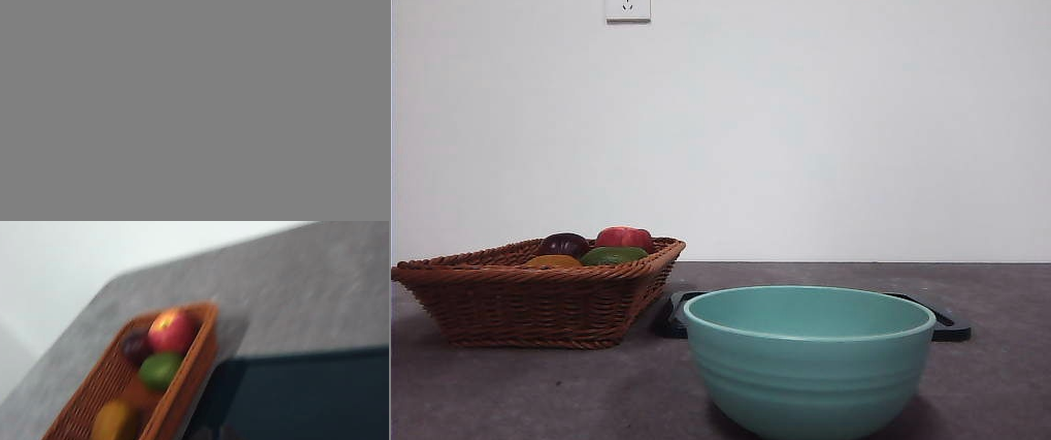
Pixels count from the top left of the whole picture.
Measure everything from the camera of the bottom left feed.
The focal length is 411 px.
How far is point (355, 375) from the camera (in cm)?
45.4
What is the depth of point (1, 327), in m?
1.496
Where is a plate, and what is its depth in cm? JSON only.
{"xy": [325, 411], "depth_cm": 43.8}
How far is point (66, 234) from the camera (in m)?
1.049
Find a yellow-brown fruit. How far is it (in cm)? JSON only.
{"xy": [116, 427], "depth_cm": 51.5}
